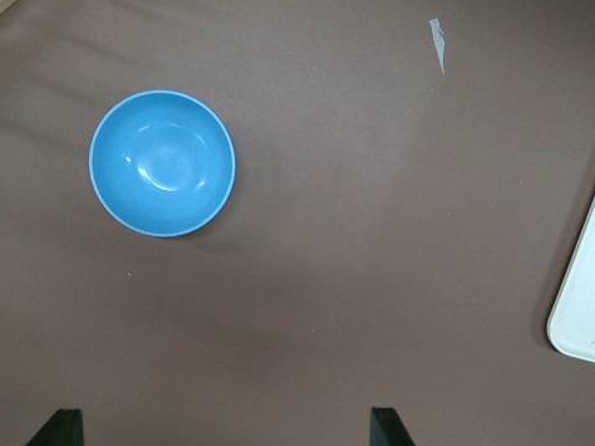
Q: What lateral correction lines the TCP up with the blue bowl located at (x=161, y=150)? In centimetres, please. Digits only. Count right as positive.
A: -9
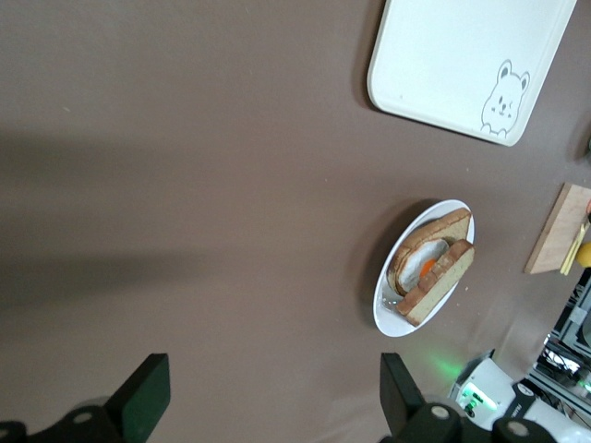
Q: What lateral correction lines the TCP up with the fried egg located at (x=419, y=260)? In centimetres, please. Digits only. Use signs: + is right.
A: 17
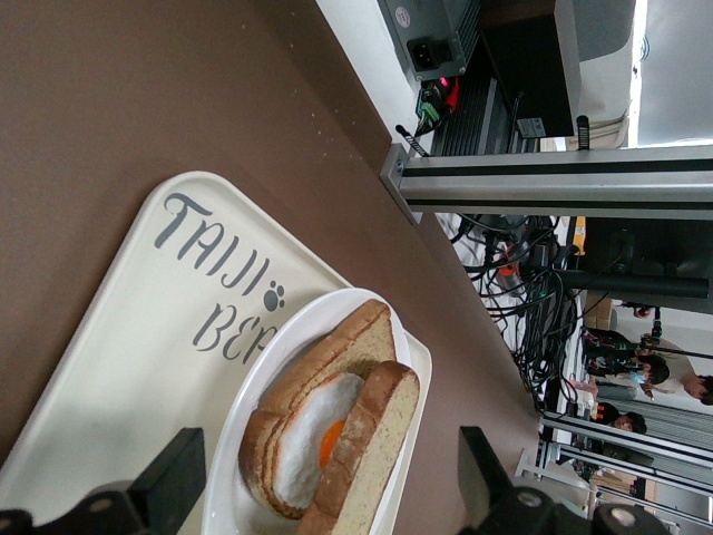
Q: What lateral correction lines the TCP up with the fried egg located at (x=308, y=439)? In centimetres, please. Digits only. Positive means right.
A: -2
